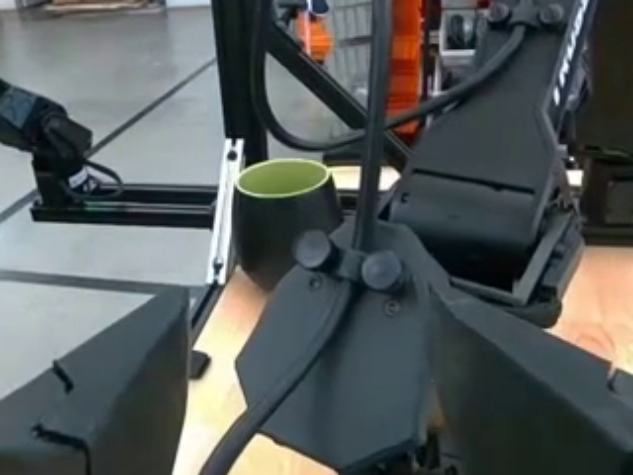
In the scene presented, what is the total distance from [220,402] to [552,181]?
305 mm

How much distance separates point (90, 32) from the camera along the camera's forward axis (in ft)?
16.615

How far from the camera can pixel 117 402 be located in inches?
2.59

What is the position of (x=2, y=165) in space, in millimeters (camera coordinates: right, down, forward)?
(-1674, -384, 3231)

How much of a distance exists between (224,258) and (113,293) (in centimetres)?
163.5

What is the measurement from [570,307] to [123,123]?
314.8 cm

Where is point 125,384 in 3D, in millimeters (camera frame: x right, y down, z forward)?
(-21, 16, 69)

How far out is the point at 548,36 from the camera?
0.276 meters

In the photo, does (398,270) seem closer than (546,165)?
Yes

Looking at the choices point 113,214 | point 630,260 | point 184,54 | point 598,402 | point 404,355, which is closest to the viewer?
point 598,402

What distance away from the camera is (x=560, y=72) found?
270mm

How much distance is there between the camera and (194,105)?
369.8 cm

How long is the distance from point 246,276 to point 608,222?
1.142 ft

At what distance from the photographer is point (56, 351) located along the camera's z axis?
1848 millimetres

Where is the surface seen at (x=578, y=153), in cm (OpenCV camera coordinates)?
(24.0, -7.9, 61.9)

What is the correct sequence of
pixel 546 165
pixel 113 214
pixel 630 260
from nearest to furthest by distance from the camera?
pixel 546 165
pixel 630 260
pixel 113 214

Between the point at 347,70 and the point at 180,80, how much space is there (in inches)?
71.85

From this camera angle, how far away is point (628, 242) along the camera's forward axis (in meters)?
0.640

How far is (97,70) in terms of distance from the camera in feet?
14.130

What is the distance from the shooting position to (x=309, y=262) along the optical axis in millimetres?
202

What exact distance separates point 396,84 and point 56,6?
4.327 metres

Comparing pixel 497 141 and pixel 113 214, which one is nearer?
pixel 497 141

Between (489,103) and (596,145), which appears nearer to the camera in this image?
(489,103)
